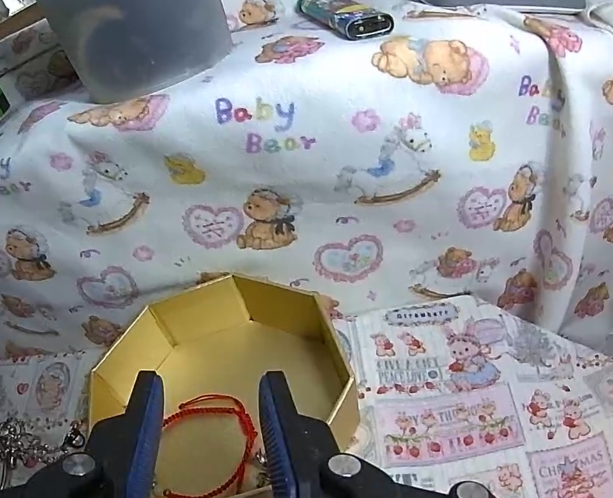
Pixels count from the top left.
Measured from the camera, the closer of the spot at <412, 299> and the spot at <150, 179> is the spot at <150, 179>.
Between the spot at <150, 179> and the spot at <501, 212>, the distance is 169 millimetres.
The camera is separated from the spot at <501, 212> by 201 millimetres.
